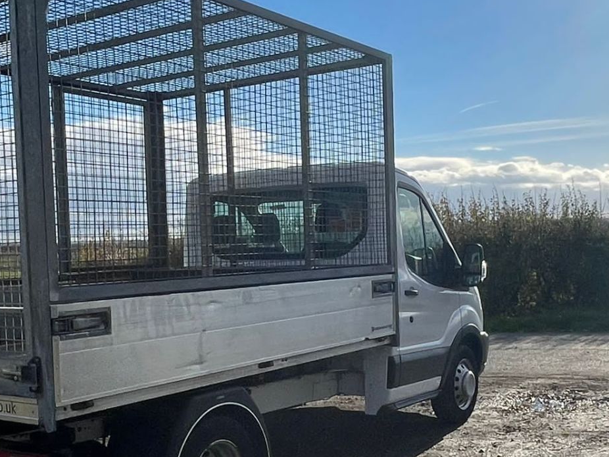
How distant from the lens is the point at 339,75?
687cm

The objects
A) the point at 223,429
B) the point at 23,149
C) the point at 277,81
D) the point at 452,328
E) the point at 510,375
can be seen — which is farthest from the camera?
the point at 510,375

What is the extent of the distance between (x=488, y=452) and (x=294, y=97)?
3304 mm

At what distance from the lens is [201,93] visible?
20.0 ft

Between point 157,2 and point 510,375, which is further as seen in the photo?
point 510,375

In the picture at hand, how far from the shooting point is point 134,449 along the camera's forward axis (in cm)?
480

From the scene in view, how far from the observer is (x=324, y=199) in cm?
678

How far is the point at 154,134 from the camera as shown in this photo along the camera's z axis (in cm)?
556

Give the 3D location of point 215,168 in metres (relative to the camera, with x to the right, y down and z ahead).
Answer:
(-0.58, -0.38, 5.96)

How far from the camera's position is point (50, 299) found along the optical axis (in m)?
4.15

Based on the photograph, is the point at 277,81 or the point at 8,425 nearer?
the point at 8,425

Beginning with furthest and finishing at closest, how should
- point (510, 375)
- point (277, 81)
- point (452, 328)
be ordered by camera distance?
point (510, 375) → point (452, 328) → point (277, 81)

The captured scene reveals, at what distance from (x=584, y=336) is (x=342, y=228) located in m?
10.9

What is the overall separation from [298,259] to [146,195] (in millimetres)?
1590

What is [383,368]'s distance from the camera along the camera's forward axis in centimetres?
728

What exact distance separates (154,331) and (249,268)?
5.11ft

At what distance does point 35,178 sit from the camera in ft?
13.8

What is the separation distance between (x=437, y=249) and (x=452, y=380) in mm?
1214

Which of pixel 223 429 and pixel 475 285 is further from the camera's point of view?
pixel 475 285

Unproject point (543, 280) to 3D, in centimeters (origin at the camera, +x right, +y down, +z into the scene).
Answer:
(525, 115, 2036)

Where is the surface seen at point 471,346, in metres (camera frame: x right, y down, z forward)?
(1.63, 1.15, 8.94)

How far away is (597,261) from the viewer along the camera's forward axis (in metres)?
20.0

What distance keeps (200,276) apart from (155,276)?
32 centimetres
